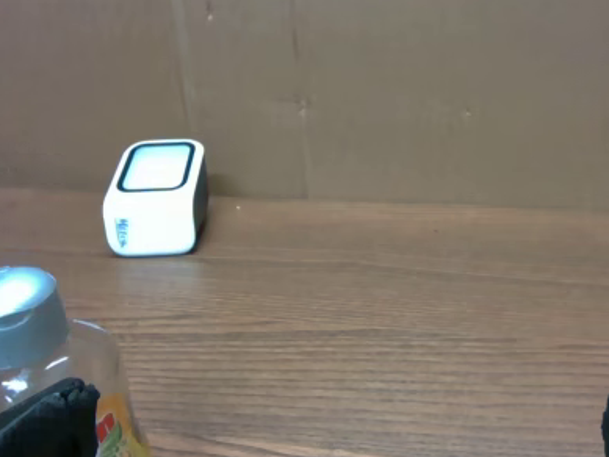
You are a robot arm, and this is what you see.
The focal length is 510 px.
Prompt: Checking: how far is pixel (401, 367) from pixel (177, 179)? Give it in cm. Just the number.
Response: 31.1

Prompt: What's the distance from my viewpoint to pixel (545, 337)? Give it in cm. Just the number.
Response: 38.0

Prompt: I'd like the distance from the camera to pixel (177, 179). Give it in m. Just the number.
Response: 0.547

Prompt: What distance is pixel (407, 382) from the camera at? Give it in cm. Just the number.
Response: 35.1

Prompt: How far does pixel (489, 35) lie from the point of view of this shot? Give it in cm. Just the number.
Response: 52.3

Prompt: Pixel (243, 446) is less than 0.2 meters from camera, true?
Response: no

